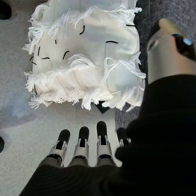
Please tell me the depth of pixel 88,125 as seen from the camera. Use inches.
22.2 in

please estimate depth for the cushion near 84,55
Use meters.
0.230 m

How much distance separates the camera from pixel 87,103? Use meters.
0.267 m

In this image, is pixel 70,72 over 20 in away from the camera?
Nope

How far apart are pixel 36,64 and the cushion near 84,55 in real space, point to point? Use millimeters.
196 mm

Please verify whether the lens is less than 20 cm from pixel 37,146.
Nope

